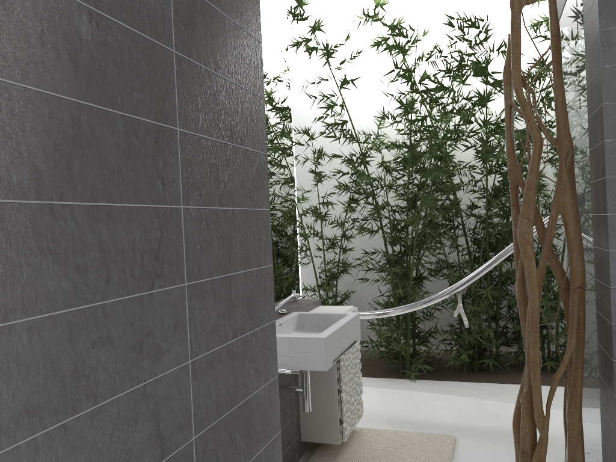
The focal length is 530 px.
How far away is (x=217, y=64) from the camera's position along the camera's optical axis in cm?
106

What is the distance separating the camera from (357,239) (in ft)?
21.2

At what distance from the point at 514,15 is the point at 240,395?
1.78 meters

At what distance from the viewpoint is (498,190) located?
17.7 feet

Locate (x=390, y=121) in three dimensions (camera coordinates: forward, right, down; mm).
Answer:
(6298, 977, -1296)

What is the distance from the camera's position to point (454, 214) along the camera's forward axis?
5433mm

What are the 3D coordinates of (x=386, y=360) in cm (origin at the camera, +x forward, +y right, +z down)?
(593, 87, 144)

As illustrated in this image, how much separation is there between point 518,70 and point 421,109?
4221 mm

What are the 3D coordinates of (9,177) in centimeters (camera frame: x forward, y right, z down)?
(59, -33, -6)

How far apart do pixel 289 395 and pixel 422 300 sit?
1.35 metres

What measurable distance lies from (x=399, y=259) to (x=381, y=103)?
2.03m

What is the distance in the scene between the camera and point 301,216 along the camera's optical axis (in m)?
6.24

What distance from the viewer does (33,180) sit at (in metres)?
0.62

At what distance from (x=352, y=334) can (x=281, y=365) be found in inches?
20.1

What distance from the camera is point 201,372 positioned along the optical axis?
95 centimetres

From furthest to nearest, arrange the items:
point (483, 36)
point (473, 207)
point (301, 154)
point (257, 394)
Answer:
1. point (301, 154)
2. point (483, 36)
3. point (473, 207)
4. point (257, 394)

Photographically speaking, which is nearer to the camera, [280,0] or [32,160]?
[32,160]

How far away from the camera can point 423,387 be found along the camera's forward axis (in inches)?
188

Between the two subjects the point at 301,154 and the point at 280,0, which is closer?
the point at 280,0

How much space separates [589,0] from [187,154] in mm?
1902

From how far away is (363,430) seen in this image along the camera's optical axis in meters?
3.40

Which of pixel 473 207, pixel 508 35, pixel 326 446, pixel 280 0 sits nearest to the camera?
pixel 508 35

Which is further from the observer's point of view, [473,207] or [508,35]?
[473,207]
